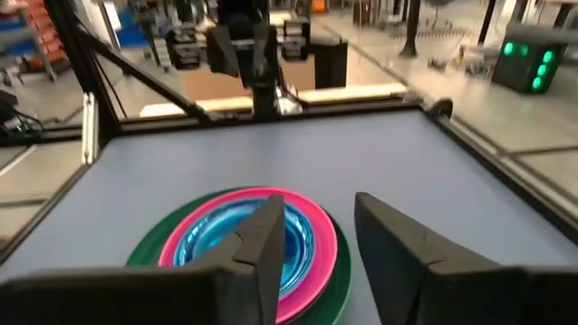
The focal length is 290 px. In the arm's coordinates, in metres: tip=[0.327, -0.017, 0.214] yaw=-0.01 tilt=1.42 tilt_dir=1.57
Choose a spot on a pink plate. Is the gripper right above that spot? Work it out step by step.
Pink plate: pixel (318, 236)
Spot straight below the gripper: below the image
Gap right in the image ≈ 0.013 m
Gap up in the image ≈ 0.159 m
Image right, in the arm's axes = (cos(yaw), sin(yaw)) = (cos(-0.01), sin(-0.01)) = (1.000, -0.010)
Image up, in the arm's axes = (-sin(yaw), cos(yaw)) = (0.010, 1.000)
Move = gap right * image right + gap up * image up = 0.013 * (1.000, -0.010) + 0.159 * (0.010, 1.000) = (0.015, 0.159) m
Target = tip + move = (0.327, -0.017) + (0.015, 0.159) = (0.342, 0.142) m
Length of the move = sqrt(0.015^2 + 0.159^2) = 0.160 m
Lined up (within 0.02 m)? 0.160 >= 0.02, so no
